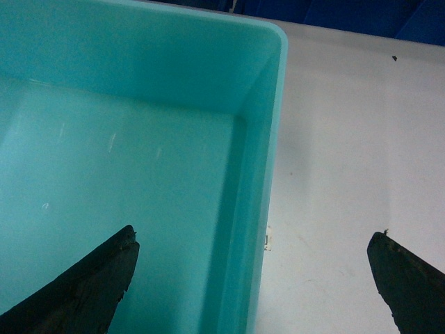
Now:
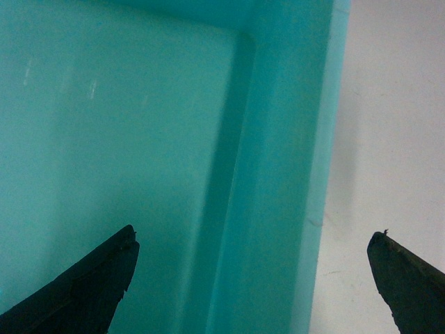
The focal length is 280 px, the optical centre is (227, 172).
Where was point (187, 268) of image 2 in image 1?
[203, 281]
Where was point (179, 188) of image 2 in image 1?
[196, 223]
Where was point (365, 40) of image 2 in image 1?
[322, 114]
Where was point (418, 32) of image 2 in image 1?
[359, 106]
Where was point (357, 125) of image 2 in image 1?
[320, 173]
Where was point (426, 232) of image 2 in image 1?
hidden
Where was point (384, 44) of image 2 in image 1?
[336, 116]
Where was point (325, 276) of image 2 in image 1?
[303, 283]
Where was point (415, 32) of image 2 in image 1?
[357, 106]
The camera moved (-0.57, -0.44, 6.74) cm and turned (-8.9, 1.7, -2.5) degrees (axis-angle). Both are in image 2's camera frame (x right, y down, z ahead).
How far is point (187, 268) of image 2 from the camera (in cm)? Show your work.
Match in image 1: (203, 281)
Lens distortion: small
With the camera's turn undone = (203, 281) rotated by (8.9, -1.7, 2.5) degrees = (192, 232)
Parallax in y = 232 - 268 = -36 px
Pixels from centre = 232 - 172 = 60 px
Depth = (focal length * move down - pixels from centre * move ahead) / parallax = (280 * (-0.44) - 60 * 6.74) / (-36) = (-123.2 - 404.4) / (-36) = -527.6 / (-36) = 14.7 cm
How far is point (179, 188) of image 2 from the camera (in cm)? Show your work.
Match in image 1: (196, 223)
Lens distortion: small
With the camera's turn undone = (196, 223) rotated by (8.9, -1.7, 2.5) degrees = (187, 178)
Parallax in y = 178 - 188 = -10 px
Pixels from centre = 178 - 172 = 6 px
Depth = (focal length * move down - pixels from centre * move ahead) / parallax = (280 * (-0.44) - 6 * 6.74) / (-10) = (-123.2 - 40.44) / (-10) = -163.64 / (-10) = 16.4 cm
